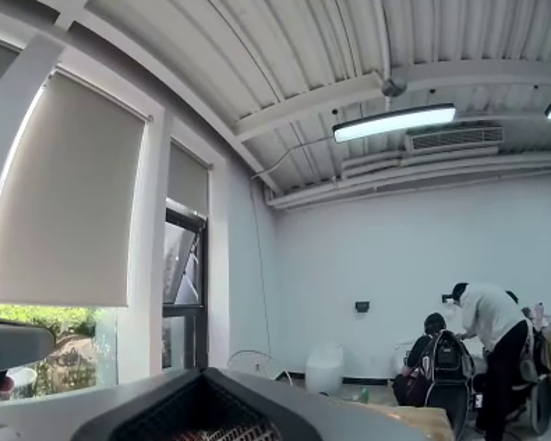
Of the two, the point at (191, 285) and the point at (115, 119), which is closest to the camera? point at (115, 119)
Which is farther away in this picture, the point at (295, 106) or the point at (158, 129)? point at (295, 106)
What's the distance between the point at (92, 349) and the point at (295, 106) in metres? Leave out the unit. 2.44
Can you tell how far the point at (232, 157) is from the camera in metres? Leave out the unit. 2.34
